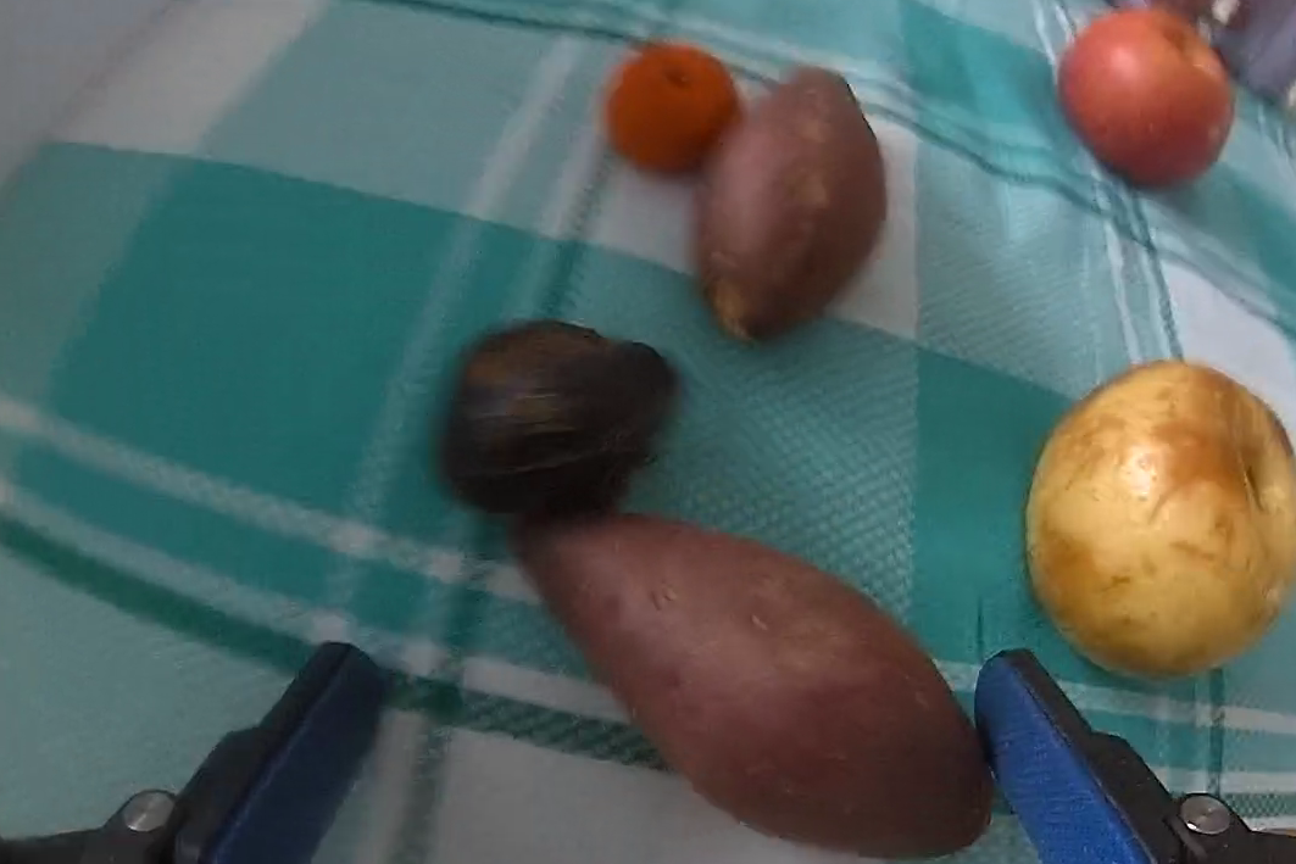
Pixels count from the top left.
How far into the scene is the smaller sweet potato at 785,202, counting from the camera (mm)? That's 133 millimetres.
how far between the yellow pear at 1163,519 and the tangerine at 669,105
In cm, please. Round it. The distance is about 13 centimetres.
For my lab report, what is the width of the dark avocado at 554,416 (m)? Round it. About 0.03 metres.
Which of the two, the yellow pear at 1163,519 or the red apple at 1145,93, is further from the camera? Looks like the red apple.
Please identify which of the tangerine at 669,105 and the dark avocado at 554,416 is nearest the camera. The dark avocado, by the look of it.
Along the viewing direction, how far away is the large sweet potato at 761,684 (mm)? I'd say 94 millimetres.
